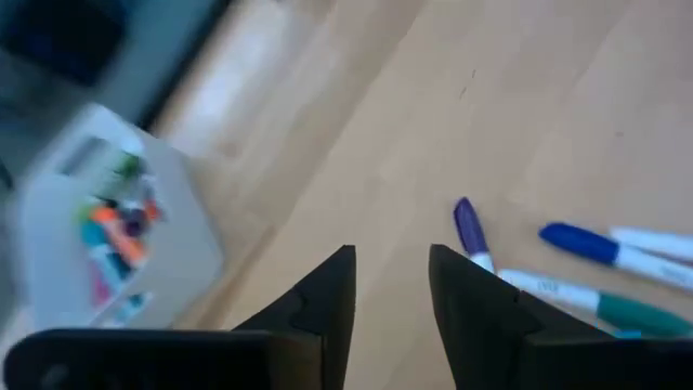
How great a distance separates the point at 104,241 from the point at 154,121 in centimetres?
16.6

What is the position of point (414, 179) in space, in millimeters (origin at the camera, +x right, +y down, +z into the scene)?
(49, -15, 270)

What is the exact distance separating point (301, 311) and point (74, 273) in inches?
14.60

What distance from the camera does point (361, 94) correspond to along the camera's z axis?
12.41 inches

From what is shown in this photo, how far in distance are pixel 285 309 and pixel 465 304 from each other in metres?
0.038

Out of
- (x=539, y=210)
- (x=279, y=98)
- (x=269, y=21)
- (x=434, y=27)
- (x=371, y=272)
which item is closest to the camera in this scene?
(x=539, y=210)

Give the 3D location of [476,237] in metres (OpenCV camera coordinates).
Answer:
(0.082, 0.025, 0.227)

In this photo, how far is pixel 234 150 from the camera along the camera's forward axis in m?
0.365

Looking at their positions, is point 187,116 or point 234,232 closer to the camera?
point 234,232

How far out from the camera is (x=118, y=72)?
2.002m

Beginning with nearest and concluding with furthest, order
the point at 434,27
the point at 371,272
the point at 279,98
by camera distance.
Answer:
the point at 371,272
the point at 434,27
the point at 279,98

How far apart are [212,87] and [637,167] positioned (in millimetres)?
409

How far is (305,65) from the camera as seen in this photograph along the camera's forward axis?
356mm

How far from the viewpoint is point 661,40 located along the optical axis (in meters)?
0.223

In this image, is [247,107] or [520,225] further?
[247,107]

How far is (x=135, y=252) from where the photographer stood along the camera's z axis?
1.119 ft

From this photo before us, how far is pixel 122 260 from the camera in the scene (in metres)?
0.349

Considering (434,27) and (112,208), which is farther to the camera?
(112,208)

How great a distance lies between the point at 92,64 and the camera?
1966mm

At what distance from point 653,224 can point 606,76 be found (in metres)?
0.102

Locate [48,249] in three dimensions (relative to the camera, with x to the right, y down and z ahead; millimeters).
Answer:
(-289, 49, 332)

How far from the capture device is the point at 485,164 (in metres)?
0.249

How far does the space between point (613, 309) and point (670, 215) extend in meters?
0.064
